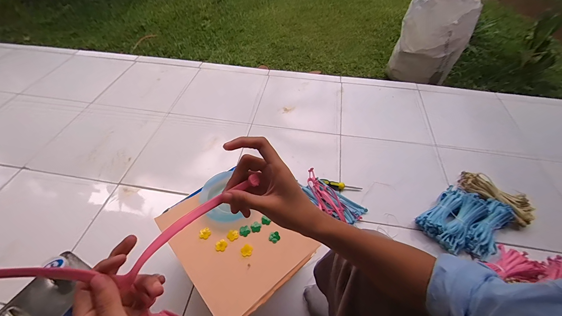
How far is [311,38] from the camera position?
6.580 feet

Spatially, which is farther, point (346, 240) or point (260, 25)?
point (260, 25)

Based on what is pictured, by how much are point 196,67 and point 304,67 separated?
2.604 feet

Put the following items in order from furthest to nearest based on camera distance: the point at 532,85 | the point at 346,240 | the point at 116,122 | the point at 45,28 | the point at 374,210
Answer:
the point at 45,28
the point at 532,85
the point at 116,122
the point at 374,210
the point at 346,240

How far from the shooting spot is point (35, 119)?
3.736ft

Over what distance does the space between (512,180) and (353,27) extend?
172.0 cm

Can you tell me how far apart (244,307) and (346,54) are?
6.174 ft

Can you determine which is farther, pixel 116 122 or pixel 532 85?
pixel 532 85

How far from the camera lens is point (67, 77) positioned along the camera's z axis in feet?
4.10

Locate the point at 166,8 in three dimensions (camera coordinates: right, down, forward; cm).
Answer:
(-100.9, -131.7, 215.4)

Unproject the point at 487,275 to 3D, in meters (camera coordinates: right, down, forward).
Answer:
(0.230, 0.131, 0.273)

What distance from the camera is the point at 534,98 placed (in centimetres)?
108.6

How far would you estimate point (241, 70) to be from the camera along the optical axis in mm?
1297

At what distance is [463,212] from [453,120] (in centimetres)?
71.4

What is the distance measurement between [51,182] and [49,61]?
0.97 metres

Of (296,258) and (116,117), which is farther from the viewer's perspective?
(116,117)

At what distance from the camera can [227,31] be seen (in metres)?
2.03

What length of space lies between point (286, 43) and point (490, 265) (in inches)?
72.08

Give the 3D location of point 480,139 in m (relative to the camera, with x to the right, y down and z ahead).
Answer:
(1.071, -0.097, 1.312)

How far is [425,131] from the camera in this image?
1.24m

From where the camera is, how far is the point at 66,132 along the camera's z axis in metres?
1.03

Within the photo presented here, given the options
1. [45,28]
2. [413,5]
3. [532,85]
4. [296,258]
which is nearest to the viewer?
[296,258]

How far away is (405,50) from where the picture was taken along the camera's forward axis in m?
1.39
